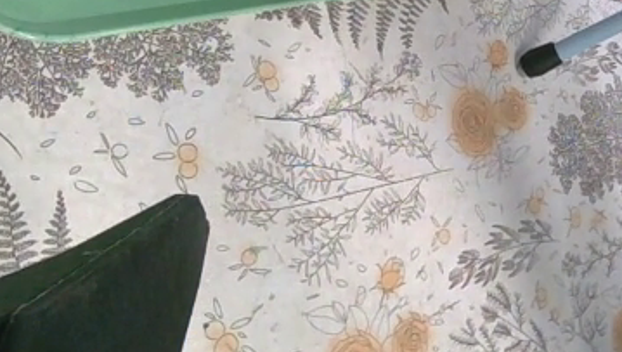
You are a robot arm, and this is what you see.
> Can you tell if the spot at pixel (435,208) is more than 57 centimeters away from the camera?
no
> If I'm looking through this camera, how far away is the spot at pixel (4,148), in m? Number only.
0.317
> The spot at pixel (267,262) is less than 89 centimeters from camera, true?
yes
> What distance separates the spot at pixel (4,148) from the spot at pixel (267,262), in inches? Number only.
5.1
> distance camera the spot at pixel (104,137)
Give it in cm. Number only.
33.9
